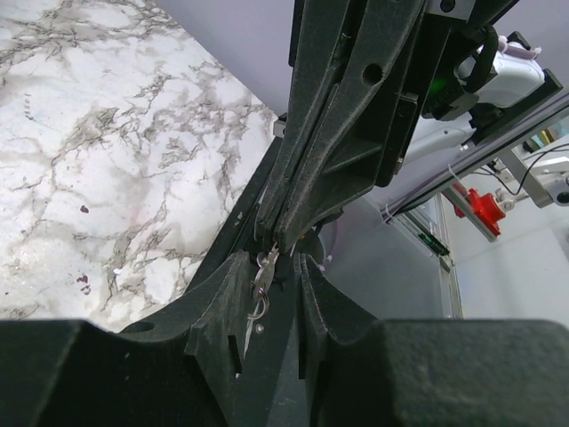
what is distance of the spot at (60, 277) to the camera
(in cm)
32.5 centimetres

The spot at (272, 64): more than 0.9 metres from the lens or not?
No

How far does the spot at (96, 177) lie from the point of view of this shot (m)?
0.399 metres

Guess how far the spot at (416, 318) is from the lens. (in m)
0.700 metres

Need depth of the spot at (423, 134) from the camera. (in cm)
46.7 centimetres

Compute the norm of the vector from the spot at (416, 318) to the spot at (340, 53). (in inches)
25.9 inches

